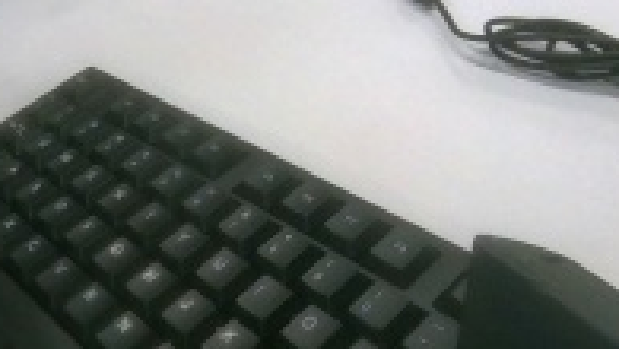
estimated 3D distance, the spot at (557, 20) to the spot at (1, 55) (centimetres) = 29.2
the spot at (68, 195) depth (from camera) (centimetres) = 26.1
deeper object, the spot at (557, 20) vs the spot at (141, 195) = spot at (557, 20)
